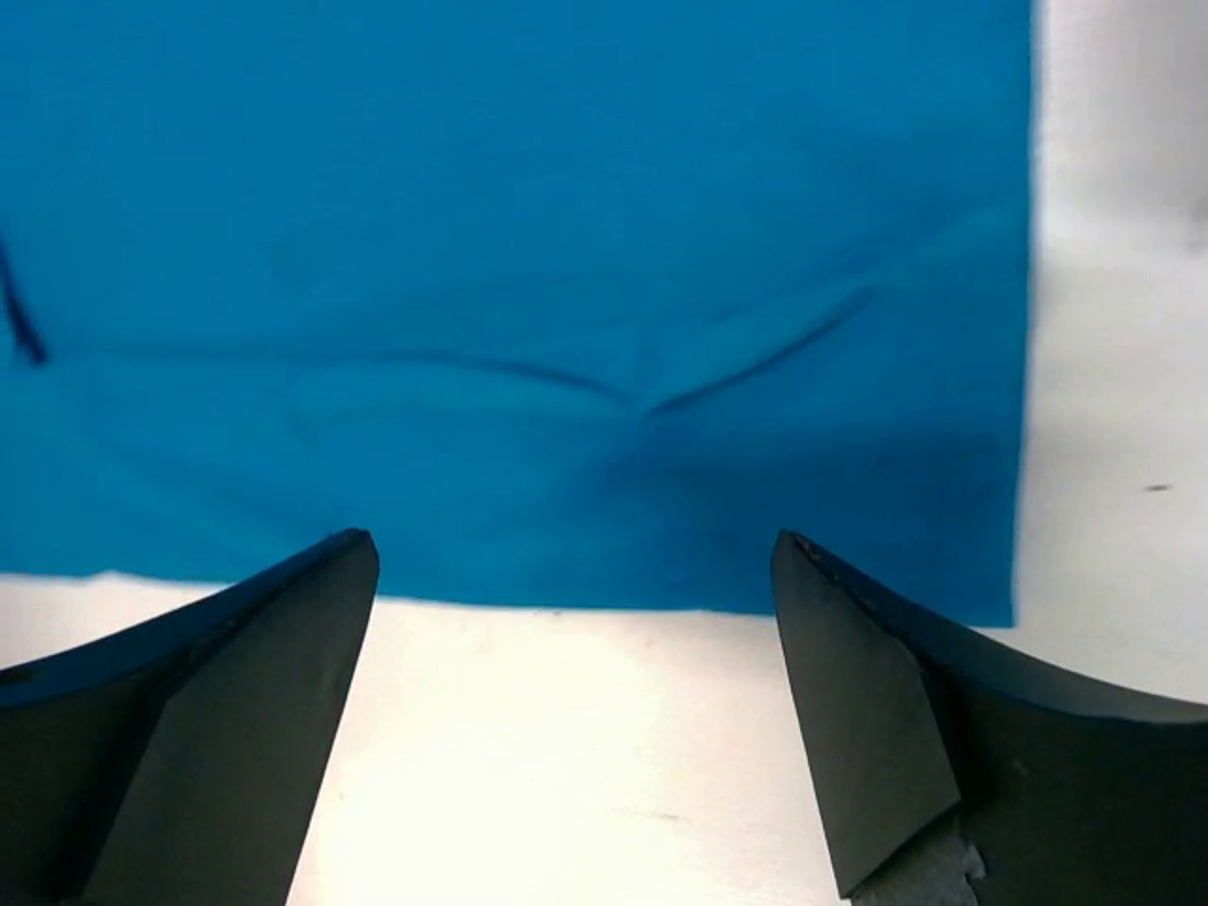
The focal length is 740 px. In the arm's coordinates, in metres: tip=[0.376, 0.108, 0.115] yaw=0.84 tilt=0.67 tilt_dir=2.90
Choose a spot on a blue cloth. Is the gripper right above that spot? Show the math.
Blue cloth: pixel (580, 297)
Where the gripper would land: (695, 426)
Offset right in the picture ≈ -0.040 m
Offset up in the picture ≈ 0.040 m
Picture right, in the arm's axes = (cos(yaw), sin(yaw)) = (cos(0.84), sin(0.84)) = (0.667, 0.745)
Picture up, in the arm's axes = (-sin(yaw), cos(yaw)) = (-0.745, 0.667)
Move = offset right × picture right + offset up × picture up = -0.040 × (0.667, 0.745) + 0.040 × (-0.745, 0.667) = (-0.056, -0.003) m
New position = tip + move = (0.376, 0.108) + (-0.056, -0.003) = (0.320, 0.105) m
Distance to move = √((-0.056)² + (-0.003)²) = 0.056 m
Lined up (within 0.02 m)? 0.056 ≥ 0.02, so no
